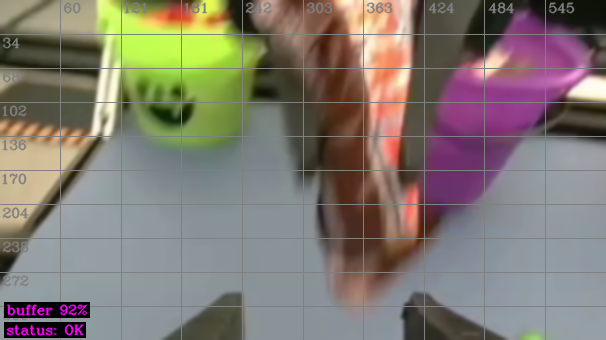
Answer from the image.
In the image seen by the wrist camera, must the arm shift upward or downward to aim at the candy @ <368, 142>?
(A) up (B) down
(A) up

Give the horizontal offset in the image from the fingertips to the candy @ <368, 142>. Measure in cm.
1.0 cm right

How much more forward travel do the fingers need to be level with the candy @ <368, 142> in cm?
1.4 cm

